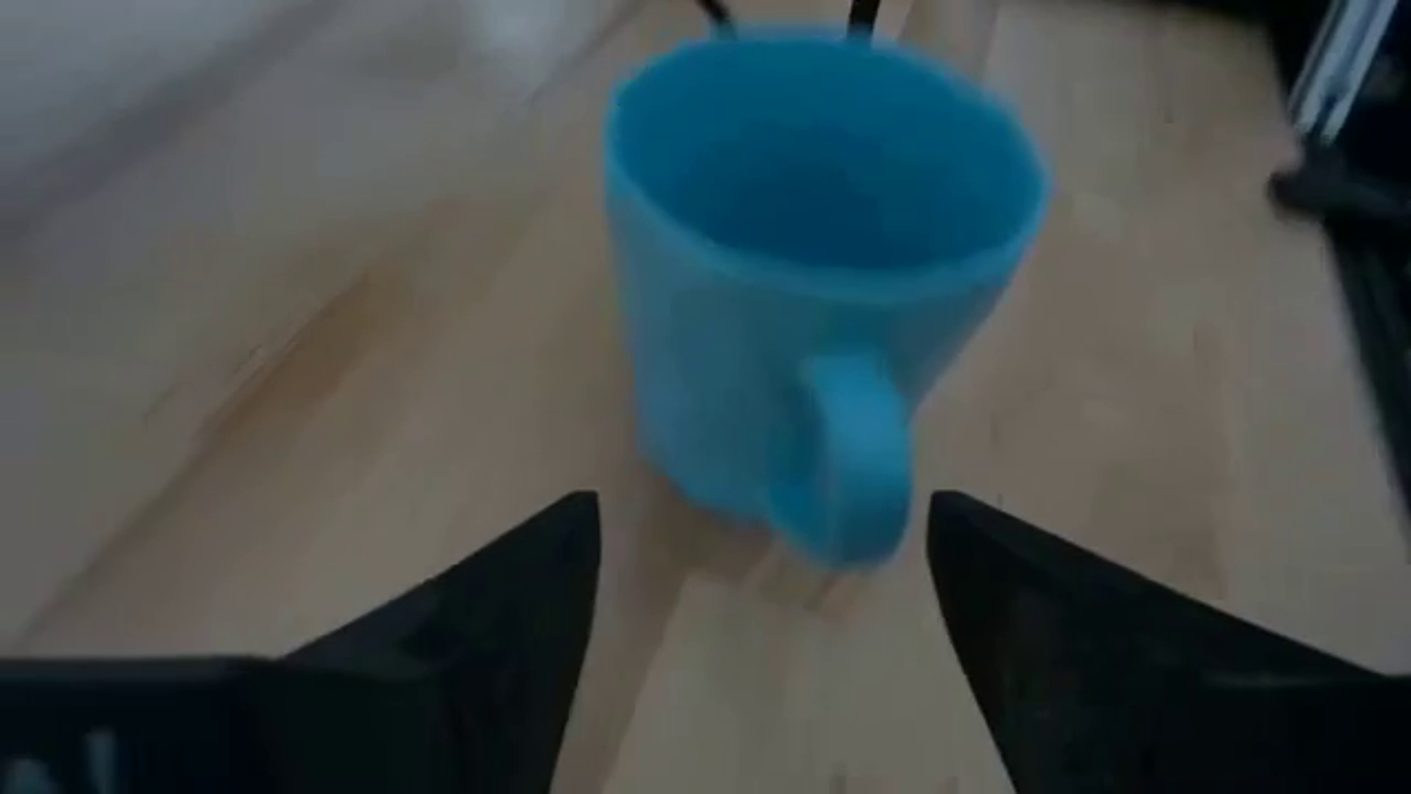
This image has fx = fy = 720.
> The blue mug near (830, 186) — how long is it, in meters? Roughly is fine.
I'd say 0.12 m.
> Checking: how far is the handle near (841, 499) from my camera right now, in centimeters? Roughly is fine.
Somewhere near 12 cm.
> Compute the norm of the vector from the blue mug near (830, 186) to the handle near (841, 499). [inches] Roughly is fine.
The distance is about 4 in.
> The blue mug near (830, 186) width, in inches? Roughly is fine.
Around 3 in across.
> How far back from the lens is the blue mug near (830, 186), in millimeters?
About 185 mm.
